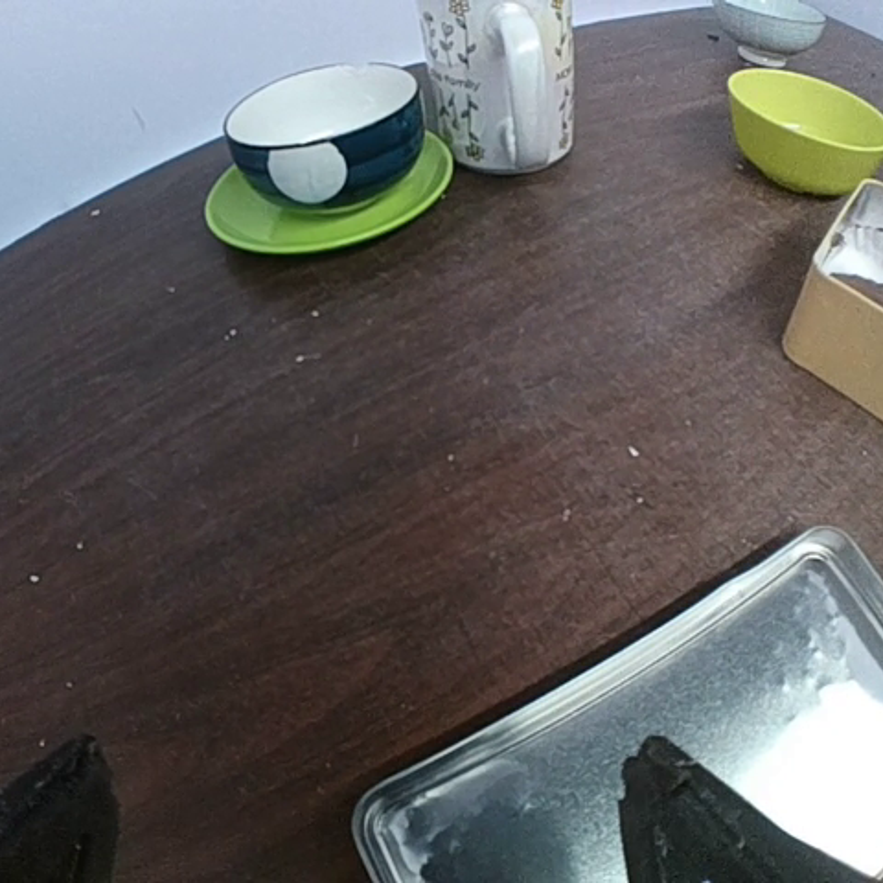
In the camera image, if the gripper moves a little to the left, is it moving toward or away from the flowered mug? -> away from
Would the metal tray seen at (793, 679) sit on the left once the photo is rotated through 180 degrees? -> yes
